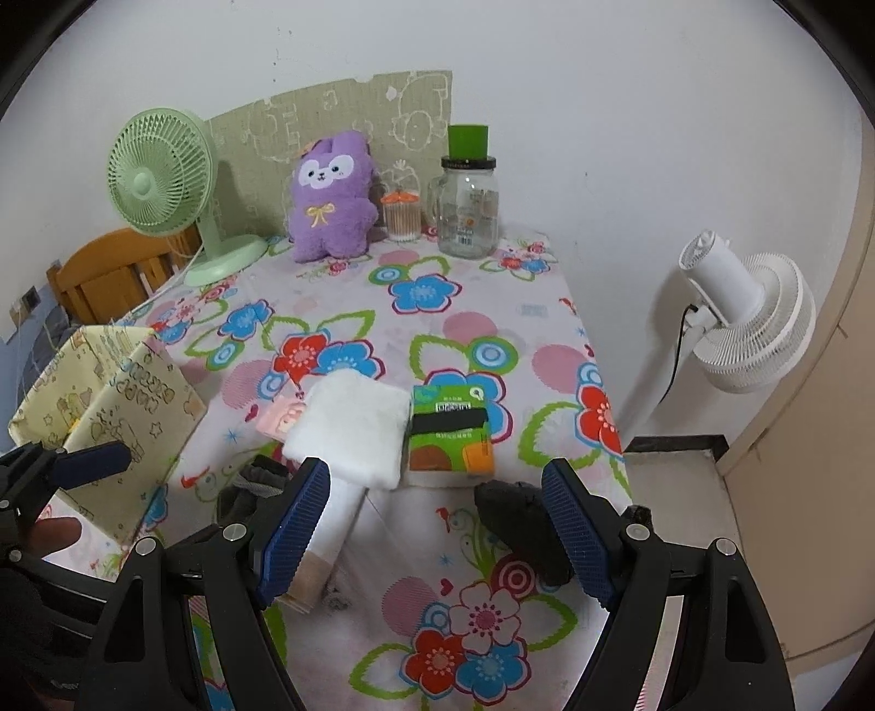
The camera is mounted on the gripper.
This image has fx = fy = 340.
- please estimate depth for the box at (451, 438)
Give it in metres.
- That's 0.211 metres.
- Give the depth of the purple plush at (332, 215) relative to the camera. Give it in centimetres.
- About 42.5 centimetres.
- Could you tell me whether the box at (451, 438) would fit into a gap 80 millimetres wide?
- Yep.
